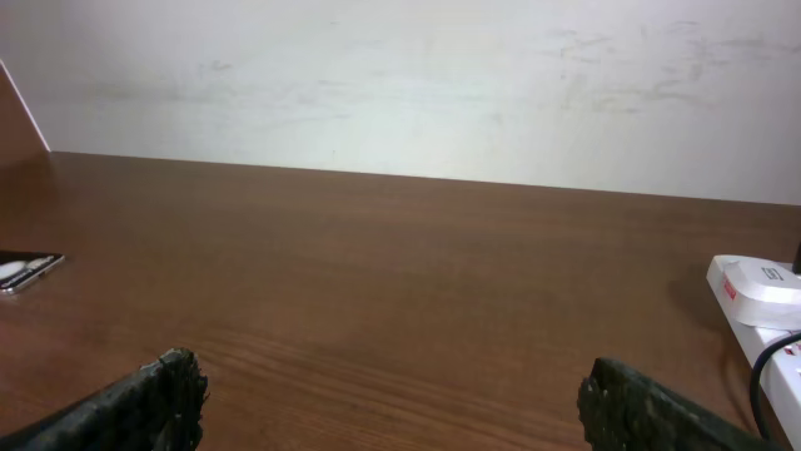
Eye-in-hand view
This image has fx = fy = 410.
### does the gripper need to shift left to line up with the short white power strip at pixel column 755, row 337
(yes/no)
No.

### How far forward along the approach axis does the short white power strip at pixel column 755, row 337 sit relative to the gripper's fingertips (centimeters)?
Around 16.3 cm.

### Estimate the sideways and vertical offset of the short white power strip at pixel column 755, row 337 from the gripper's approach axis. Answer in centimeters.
Right 26.0 cm, then down 12.5 cm.

